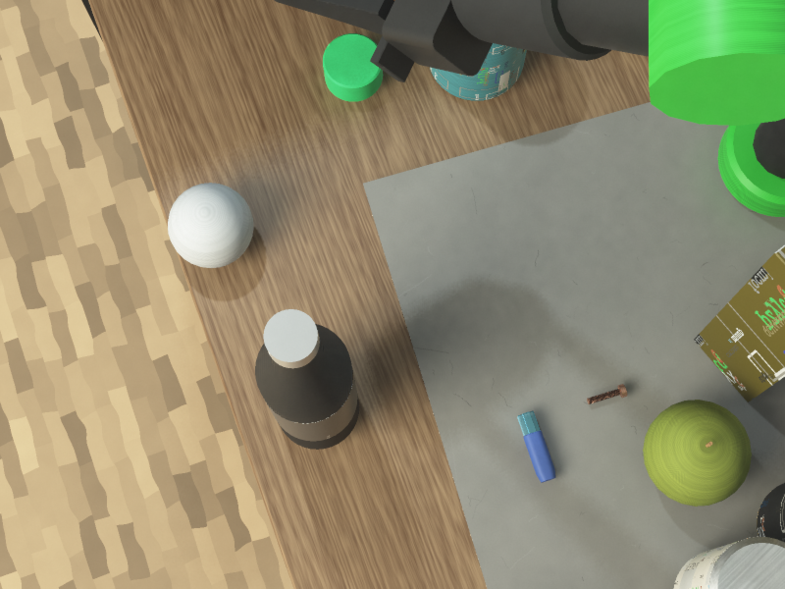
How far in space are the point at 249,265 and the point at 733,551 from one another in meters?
0.401

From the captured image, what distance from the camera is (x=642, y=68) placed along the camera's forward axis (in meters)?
1.023

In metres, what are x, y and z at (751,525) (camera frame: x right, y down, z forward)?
(0.251, 0.162, 0.931)

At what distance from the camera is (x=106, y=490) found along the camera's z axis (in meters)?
1.586

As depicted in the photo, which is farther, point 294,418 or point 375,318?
point 375,318

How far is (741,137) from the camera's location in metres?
0.968

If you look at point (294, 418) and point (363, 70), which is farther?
point (363, 70)

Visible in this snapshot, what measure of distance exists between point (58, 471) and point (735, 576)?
0.996 m

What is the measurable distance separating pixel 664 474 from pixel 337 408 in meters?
0.229

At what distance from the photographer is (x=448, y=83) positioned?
0.999 m

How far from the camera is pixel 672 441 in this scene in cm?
88.6

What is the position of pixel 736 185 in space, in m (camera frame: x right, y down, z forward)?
(0.251, -0.080, 0.973)

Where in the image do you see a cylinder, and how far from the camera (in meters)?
(351,68), 0.995 meters

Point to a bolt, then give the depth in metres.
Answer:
[608, 395], 0.949 metres

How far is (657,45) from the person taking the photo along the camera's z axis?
49.2cm

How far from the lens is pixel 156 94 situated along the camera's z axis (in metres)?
1.022

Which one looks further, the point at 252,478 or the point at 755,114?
the point at 252,478

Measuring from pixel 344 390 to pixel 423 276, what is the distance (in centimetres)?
18.3

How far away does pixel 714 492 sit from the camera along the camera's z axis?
88.4 centimetres
